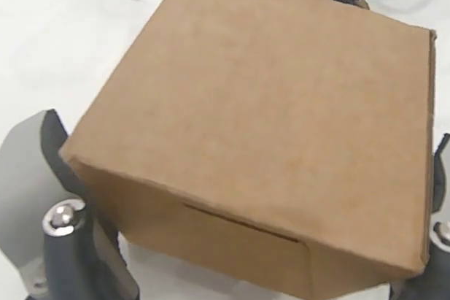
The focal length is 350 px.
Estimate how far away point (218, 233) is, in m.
0.083
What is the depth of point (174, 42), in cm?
9.4
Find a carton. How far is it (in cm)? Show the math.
Position in the image: (268, 125)
Endpoints: (109, 77), (430, 188)
Size in pixels = √((430 − 109)² + (188 − 77)²) = 340 px
True size ≈ 8.1 cm
Depth = focal length × true size / size in pixels = 350 × 8.1 / 340 = 8.3 cm
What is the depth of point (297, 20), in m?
0.105
